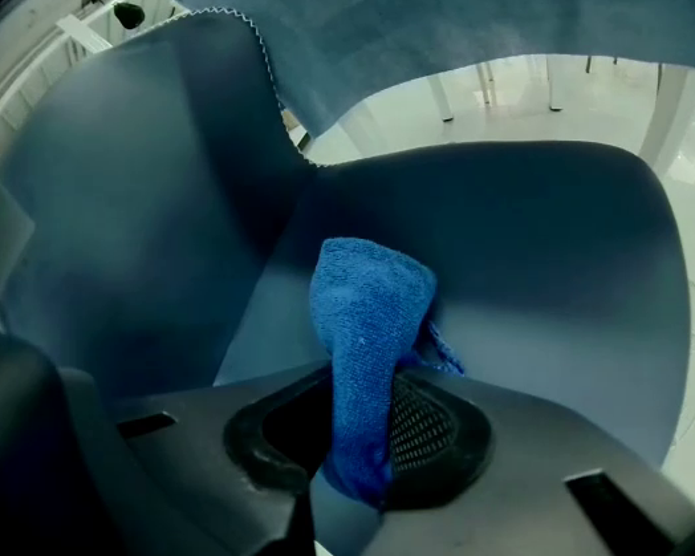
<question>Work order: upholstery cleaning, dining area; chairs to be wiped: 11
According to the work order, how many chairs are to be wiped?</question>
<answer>11 chairs</answer>
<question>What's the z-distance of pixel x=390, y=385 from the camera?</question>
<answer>Looks like 9 centimetres.</answer>
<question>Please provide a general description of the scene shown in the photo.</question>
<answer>A dark gripper holds a bright blue cloth above smooth, dark blue-teal seating. A pale floor and several light-coloured furniture legs are visible in the background.</answer>
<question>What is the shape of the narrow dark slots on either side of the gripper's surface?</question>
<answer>Roughly rectangular</answer>
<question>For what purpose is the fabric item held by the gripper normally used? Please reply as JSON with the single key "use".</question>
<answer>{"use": "wiping and cleaning surfaces"}</answer>
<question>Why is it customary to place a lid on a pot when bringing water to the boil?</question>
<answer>A lid retains heat and steam, so the water boils sooner.</answer>
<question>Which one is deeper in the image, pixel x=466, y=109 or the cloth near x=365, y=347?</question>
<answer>Pixel x=466, y=109, by depth.</answer>
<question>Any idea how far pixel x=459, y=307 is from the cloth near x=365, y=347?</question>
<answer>About 6 centimetres, straight-line.</answer>
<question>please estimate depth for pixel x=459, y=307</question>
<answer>Depth: 11 centimetres.</answer>
